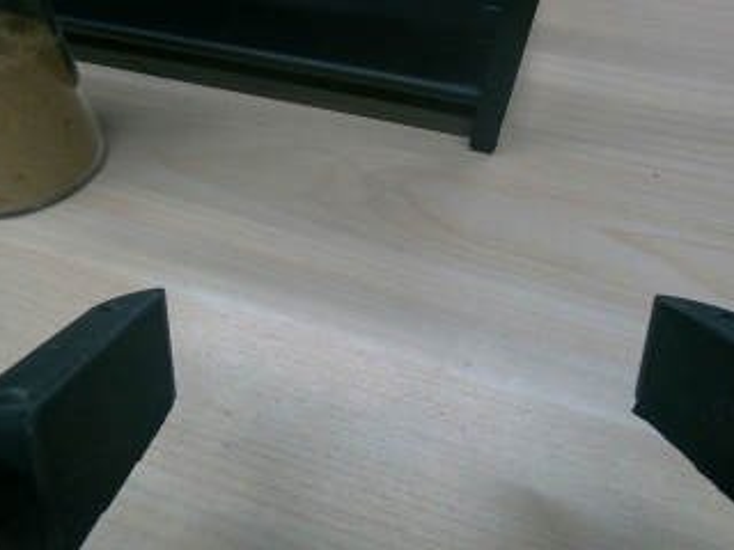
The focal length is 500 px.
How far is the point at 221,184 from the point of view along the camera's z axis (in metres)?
0.22

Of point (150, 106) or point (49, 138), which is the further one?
point (150, 106)

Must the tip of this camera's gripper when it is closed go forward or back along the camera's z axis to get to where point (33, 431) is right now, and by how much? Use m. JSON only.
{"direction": "back", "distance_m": 0.058}

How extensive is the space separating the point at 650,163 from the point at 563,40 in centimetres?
12.5

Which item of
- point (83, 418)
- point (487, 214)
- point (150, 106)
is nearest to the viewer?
point (83, 418)

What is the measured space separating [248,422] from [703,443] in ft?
0.37

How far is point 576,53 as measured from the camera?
0.30m

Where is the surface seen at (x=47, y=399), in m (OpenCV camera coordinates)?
(-0.037, 0.014, 0.056)

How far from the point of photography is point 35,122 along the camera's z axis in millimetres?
186

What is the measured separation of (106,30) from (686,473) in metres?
0.32

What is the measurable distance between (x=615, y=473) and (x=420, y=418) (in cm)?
5.6

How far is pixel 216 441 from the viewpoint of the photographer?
14.4cm

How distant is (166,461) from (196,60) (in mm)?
209

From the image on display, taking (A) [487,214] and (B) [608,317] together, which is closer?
(B) [608,317]

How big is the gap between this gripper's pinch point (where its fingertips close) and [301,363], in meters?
0.06

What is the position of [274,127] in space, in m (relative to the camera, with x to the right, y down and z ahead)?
(-0.046, -0.073, 0.245)

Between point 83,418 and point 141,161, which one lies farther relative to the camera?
point 141,161

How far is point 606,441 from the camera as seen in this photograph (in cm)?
14.6

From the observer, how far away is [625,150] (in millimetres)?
237

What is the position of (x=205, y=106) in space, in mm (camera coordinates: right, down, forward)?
(-84, -87, 256)

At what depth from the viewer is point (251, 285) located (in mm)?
181

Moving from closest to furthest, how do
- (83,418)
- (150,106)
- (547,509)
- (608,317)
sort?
(83,418) < (547,509) < (608,317) < (150,106)

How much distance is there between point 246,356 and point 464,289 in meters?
0.08

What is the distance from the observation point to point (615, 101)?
10.39 inches

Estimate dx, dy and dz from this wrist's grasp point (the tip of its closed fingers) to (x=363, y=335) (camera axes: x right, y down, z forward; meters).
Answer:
(-0.008, 0.014, 0.056)

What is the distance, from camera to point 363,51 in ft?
0.80

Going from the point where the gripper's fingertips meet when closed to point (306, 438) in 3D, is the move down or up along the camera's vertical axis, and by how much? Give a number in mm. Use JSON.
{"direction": "down", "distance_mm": 41}
